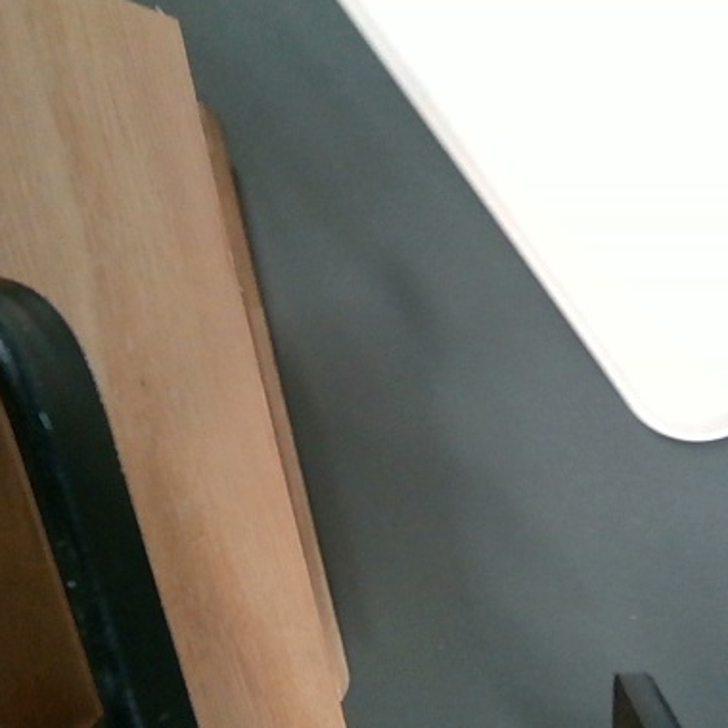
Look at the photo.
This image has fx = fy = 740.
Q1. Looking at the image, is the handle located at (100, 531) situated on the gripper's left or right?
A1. Hmm, left.

